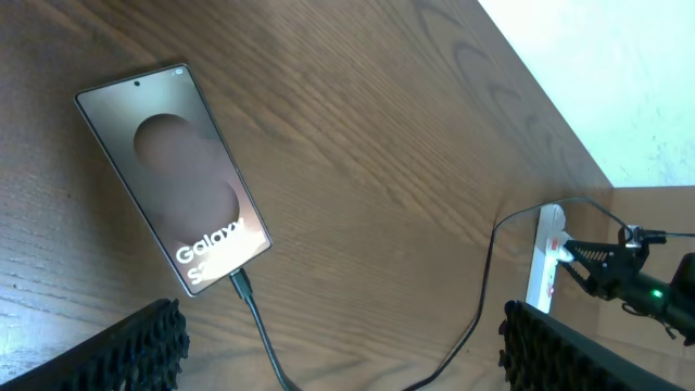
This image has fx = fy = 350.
phone pixel: (174, 174)
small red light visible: no
range to the spot at pixel (532, 294) (inches): 25.4
